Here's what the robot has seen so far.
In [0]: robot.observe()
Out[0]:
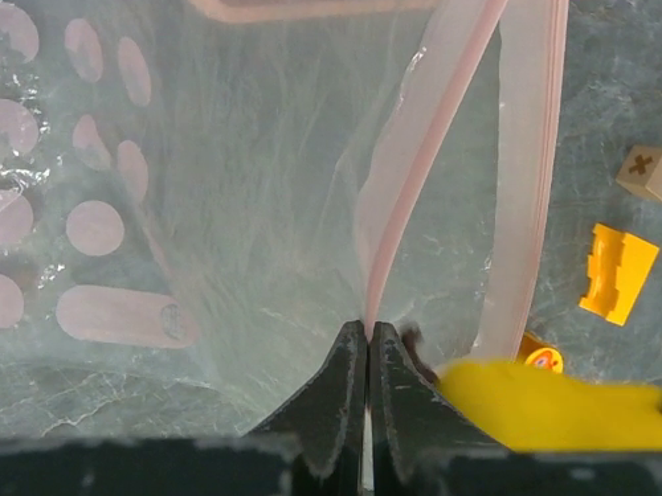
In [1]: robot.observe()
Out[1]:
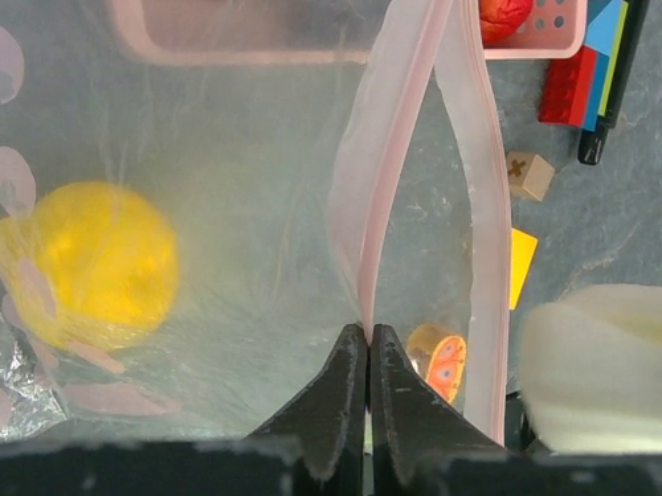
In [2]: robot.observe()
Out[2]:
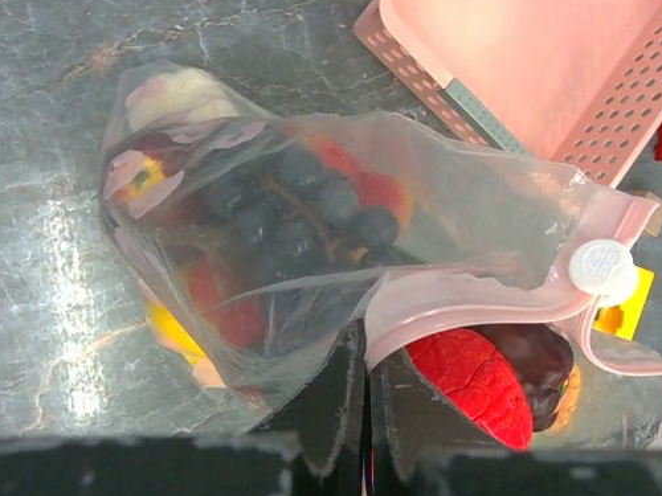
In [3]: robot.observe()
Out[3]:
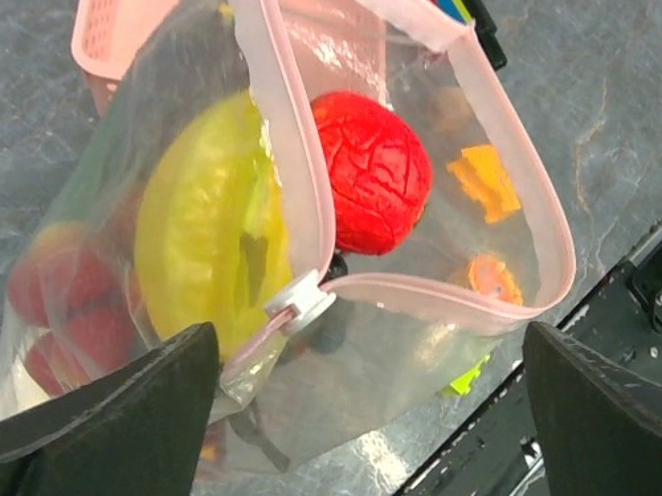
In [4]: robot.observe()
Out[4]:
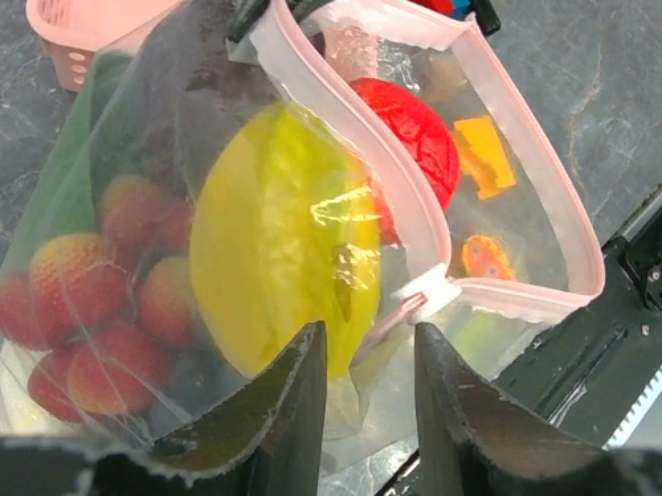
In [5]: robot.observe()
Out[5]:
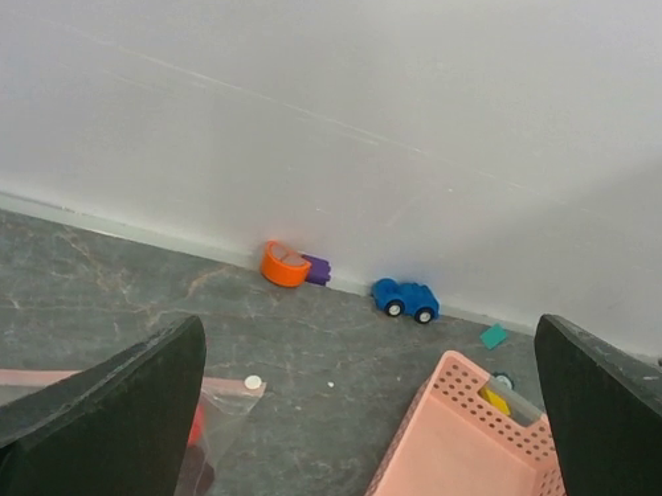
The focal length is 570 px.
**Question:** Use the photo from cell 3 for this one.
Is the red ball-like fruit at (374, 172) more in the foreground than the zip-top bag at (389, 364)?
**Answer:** no

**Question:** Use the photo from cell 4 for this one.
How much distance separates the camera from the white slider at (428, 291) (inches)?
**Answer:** roughly 5.6 in

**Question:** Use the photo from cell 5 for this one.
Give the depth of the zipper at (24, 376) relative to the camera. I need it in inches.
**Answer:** roughly 21.9 in

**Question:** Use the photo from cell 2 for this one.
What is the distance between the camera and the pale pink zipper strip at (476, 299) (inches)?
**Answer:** roughly 5.3 in

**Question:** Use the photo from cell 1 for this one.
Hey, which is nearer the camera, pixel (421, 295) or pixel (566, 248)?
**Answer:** pixel (421, 295)

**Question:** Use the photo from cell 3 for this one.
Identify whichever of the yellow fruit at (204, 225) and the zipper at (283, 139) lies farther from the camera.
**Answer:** the yellow fruit

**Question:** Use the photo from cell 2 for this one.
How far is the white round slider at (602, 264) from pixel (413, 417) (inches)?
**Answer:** roughly 3.1 in

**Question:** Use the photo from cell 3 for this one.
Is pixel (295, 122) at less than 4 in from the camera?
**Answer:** no

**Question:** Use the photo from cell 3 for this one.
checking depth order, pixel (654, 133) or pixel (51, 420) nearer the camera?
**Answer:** pixel (51, 420)

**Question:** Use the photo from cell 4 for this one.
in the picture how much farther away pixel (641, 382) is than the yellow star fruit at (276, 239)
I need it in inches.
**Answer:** roughly 13.1 in

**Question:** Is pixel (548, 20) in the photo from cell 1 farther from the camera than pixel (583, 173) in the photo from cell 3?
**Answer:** no

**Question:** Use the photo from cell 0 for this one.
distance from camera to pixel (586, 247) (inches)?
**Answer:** roughly 16.3 in

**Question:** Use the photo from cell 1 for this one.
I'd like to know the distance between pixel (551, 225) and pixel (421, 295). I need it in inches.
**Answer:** roughly 6.4 in

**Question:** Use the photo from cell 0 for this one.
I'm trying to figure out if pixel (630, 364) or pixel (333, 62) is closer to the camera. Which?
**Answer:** pixel (333, 62)

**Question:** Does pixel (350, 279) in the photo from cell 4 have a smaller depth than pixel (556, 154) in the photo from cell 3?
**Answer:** yes

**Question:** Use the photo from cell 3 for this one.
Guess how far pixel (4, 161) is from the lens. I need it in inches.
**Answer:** roughly 16.5 in

